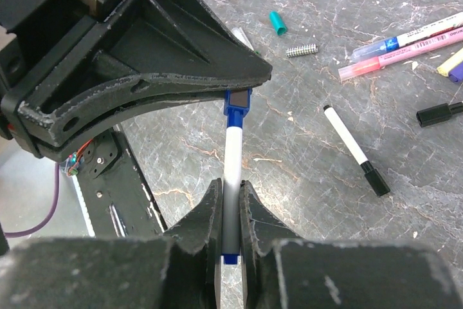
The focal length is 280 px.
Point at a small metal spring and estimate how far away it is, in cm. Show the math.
Position in the image: (309, 48)
Opposite edges: (285, 53), (317, 47)
Size in the image = √((317 − 285)² + (53 − 47)²) = 33 px
Physical size ≈ 3.6 cm
Distance from the camera = focal length × physical size ÷ size in the image = 280 × 3.6 ÷ 33 = 30.5 cm
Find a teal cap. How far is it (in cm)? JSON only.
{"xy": [275, 17], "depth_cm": 34.2}
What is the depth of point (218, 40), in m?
0.155
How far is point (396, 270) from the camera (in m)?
0.032
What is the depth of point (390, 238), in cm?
24.6
